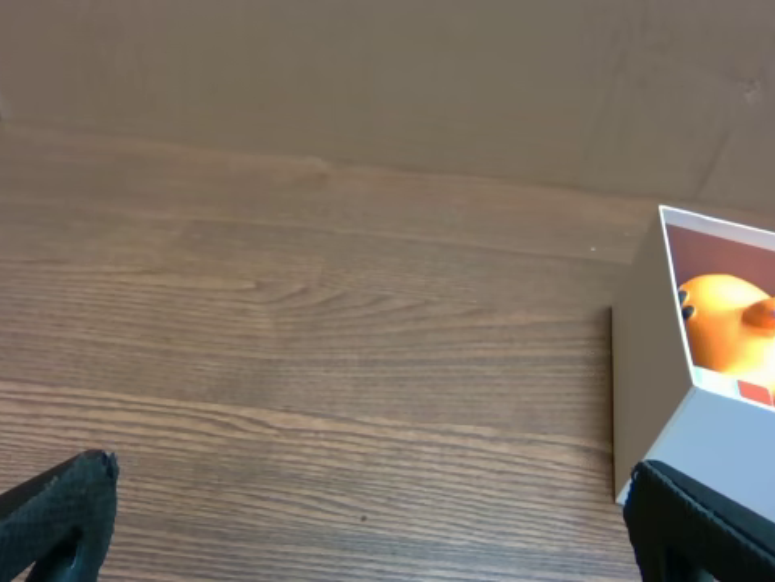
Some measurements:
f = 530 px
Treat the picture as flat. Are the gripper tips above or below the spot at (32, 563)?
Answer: Above.
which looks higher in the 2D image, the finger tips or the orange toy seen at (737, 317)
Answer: The orange toy seen at (737, 317).
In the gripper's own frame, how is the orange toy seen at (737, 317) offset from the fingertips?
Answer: 0.226m right; 0.085m down; 0.214m forward.
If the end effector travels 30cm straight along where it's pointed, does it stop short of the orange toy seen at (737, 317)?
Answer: No.
